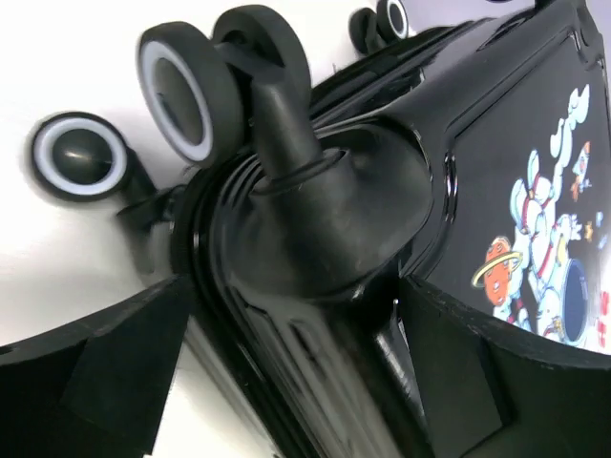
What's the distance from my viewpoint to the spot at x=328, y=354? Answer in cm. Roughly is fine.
14 cm
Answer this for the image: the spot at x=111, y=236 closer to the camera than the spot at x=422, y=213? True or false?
false
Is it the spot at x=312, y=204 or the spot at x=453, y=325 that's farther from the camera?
the spot at x=312, y=204
